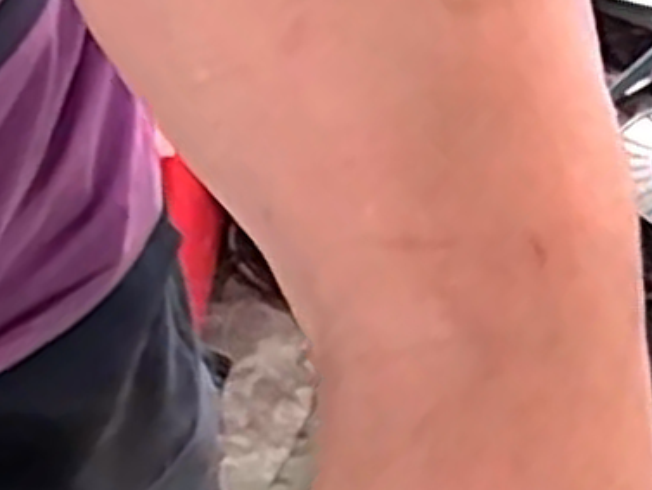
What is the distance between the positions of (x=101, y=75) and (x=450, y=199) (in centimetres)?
36.4

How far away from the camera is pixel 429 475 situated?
0.220 m

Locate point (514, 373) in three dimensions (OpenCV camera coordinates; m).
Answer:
(0.034, 0.023, 0.214)

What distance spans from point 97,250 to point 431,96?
0.395 m

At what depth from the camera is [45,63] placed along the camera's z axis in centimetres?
49.4

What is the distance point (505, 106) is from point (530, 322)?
40 millimetres

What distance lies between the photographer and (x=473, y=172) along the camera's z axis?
21.4cm

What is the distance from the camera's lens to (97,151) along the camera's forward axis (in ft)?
1.845

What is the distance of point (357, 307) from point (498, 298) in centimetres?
2.8

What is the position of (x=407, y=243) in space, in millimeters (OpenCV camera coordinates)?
(15, 0, 217)

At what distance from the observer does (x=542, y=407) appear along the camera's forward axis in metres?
0.218

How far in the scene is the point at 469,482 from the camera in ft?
0.717

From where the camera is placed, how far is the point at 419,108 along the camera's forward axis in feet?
0.698

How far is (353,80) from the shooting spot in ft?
0.694

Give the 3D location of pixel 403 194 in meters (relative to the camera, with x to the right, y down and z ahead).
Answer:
(0.014, -0.009, 0.215)

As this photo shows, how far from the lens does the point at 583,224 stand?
0.219 meters

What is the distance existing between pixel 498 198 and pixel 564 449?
0.050 metres
